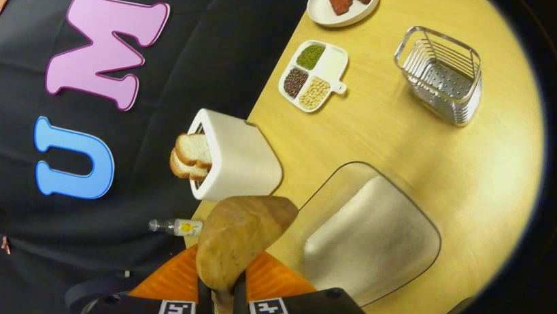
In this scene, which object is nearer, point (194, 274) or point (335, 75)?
point (194, 274)

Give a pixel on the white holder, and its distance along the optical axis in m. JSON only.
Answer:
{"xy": [234, 158], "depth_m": 0.380}

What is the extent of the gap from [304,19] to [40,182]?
1.073 meters

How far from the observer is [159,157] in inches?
24.81

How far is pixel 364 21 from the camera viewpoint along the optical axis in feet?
1.132

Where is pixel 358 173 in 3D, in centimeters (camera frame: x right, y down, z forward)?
(13.3, 3.1, 34.2)

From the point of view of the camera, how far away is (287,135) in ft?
1.623

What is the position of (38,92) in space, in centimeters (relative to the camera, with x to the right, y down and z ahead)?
(-67.4, -21.3, 30.4)

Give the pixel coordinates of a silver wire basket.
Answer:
(441, 73)

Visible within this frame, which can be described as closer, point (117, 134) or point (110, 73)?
point (110, 73)

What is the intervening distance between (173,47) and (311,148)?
18.73 inches

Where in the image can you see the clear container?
[366,233]

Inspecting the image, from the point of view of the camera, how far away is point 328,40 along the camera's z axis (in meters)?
0.428

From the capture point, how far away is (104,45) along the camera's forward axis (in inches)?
14.64

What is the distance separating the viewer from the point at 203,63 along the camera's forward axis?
551 millimetres

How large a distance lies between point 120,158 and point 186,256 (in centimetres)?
63.6

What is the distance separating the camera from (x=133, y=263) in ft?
2.515

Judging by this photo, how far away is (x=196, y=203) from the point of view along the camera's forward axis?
0.793m

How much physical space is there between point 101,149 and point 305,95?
61.7cm

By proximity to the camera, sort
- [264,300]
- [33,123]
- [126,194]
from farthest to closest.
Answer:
[126,194] > [33,123] > [264,300]
